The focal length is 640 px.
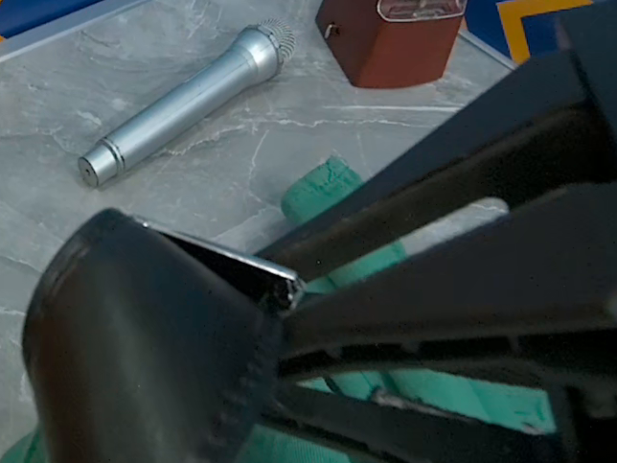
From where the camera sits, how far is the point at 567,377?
112mm

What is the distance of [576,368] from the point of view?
110 mm

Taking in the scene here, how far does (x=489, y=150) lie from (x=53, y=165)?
0.423 metres

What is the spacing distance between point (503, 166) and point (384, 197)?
2.0 centimetres

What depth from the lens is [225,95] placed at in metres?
0.550

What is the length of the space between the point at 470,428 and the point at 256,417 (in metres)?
0.066

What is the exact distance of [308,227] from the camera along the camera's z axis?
142 mm

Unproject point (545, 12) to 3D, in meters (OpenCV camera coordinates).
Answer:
(0.228, -0.215, 0.758)

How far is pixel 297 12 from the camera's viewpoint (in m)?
0.682

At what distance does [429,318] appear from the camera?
115mm

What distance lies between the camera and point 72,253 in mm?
94

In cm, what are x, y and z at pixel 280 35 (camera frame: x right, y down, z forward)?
(-2.7, -16.2, 57.9)

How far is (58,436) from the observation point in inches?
3.26

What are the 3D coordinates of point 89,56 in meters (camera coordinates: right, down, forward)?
(-0.200, -0.152, 0.561)

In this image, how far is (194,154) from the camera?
532 mm
